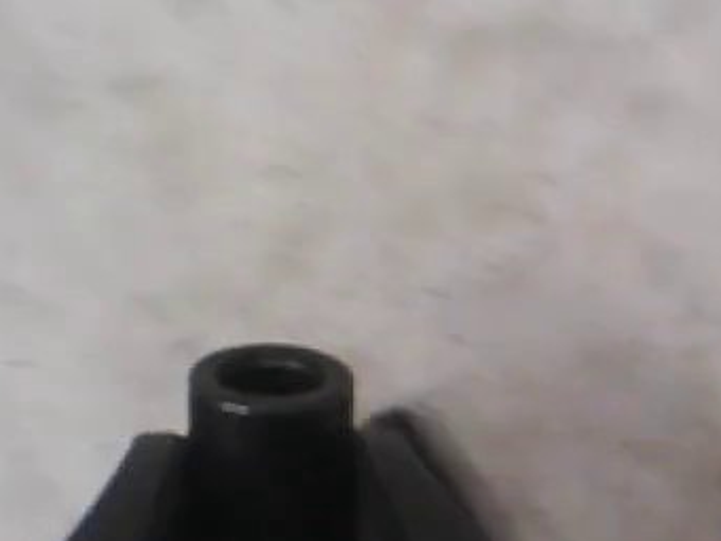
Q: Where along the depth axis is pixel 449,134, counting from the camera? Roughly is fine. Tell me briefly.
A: Seen from the camera, pixel 449,134 lies at a depth of 7 in.
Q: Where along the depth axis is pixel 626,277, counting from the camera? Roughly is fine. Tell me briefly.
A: Seen from the camera, pixel 626,277 lies at a depth of 7 in.
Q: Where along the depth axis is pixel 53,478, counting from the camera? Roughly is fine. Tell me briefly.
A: Seen from the camera, pixel 53,478 lies at a depth of 9 in.
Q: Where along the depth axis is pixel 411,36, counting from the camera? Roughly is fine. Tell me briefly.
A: Seen from the camera, pixel 411,36 lies at a depth of 7 in.
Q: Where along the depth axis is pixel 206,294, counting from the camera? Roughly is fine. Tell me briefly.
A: Seen from the camera, pixel 206,294 lies at a depth of 8 in.
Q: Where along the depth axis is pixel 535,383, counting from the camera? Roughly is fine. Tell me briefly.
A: Seen from the camera, pixel 535,383 lies at a depth of 7 in.
